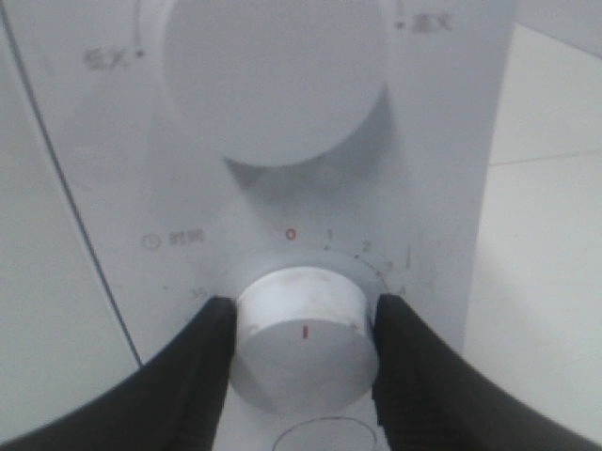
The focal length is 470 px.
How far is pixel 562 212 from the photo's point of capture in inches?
13.41

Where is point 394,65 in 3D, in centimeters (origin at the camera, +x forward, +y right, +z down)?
(9.4, 1.9, -2.8)

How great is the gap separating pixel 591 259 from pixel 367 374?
0.25 meters

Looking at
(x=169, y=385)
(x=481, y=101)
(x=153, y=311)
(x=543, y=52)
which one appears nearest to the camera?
(x=169, y=385)

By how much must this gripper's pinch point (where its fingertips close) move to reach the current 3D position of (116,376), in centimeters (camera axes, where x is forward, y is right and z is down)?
(1.3, -5.2, 1.6)

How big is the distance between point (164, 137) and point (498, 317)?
225 millimetres

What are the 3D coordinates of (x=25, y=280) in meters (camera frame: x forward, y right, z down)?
(0.114, -0.066, 0.017)

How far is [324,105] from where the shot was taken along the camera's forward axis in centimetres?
7.9

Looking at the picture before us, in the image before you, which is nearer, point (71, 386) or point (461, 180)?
point (461, 180)

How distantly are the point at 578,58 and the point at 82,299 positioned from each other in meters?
0.71

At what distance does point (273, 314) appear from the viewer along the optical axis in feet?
0.35

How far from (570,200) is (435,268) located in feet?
0.93

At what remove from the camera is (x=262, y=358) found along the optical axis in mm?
109

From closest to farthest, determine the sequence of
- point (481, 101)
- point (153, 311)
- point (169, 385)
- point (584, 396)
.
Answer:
point (169, 385), point (481, 101), point (153, 311), point (584, 396)

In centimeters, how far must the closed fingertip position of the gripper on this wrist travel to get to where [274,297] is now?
1.6

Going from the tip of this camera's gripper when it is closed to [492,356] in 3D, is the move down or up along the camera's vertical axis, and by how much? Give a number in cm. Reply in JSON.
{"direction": "down", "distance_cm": 4.4}

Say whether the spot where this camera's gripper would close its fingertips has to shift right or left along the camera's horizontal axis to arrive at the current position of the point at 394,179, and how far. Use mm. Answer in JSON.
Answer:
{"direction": "right", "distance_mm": 21}

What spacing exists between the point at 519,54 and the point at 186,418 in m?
0.73

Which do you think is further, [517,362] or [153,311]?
[517,362]

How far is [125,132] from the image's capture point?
0.10 metres

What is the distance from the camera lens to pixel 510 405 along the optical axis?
0.07 metres

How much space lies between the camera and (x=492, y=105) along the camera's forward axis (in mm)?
101

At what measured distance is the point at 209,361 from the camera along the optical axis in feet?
0.30

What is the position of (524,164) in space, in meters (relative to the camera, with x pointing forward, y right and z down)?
(0.404, 0.190, -0.037)

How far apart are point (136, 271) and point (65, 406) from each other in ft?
0.19

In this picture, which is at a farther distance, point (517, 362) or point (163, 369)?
point (517, 362)

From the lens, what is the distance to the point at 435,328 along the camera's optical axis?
5.29 inches
